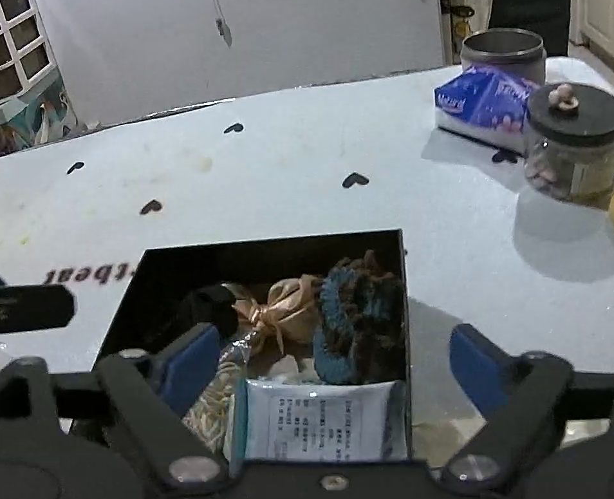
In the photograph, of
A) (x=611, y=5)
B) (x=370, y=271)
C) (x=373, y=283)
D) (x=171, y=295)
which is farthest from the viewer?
(x=611, y=5)

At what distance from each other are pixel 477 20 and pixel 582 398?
1.33 meters

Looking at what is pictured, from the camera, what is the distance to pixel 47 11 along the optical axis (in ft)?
3.73

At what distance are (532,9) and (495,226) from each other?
1089 millimetres

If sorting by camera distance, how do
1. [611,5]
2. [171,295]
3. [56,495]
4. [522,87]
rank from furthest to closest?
[611,5], [522,87], [171,295], [56,495]

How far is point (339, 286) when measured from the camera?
28.3 cm

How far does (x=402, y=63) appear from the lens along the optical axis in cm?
122.6

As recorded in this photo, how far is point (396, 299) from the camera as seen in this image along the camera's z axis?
0.27m

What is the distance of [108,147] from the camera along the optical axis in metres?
0.68

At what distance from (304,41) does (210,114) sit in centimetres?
64.8

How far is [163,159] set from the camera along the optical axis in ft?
2.00

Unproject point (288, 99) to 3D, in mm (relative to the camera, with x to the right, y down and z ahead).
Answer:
(-27, -212, 657)

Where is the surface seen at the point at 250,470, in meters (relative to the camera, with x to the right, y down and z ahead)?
(-0.008, 0.032, 0.064)

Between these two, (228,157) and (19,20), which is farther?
(19,20)

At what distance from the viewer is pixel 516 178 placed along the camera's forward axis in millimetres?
433

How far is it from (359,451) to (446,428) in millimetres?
70

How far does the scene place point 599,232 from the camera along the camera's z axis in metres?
0.36

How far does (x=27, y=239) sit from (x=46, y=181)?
0.472ft

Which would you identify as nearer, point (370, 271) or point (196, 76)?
point (370, 271)

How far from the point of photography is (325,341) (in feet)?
0.94

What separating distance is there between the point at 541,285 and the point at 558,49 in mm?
1210

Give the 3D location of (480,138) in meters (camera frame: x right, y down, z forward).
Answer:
(0.185, -0.117, 0.478)

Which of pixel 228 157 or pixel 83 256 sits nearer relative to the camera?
pixel 83 256
